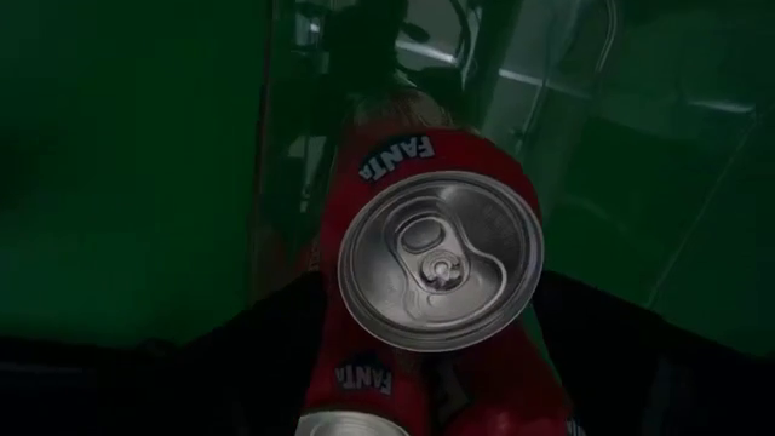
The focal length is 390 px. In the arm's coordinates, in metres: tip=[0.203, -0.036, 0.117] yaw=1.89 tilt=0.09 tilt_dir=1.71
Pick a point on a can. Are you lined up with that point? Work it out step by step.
Can: pixel (431, 240)
Going straight down, the gripper lands at: (426, 290)
Gap right in the picture ≈ -0.001 m
Gap up in the picture ≈ 0.018 m
Picture right, in the arm's axes = (cos(yaw), sin(yaw)) = (cos(1.89), sin(1.89)) = (-0.314, 0.949)
Picture up, in the arm's axes = (-sin(yaw), cos(yaw)) = (-0.949, -0.314)
Move = gap right × picture right + gap up × picture up = -0.001 × (-0.314, 0.949) + 0.018 × (-0.949, -0.314) = (-0.017, -0.007) m
Goal = tip + move = (0.203, -0.036) + (-0.017, -0.007) = (0.186, -0.043) m
Distance to move = √((-0.017)² + (-0.007)²) = 0.018 m
Lined up (within 0.02 m)? 0.018 < 0.02, so yes
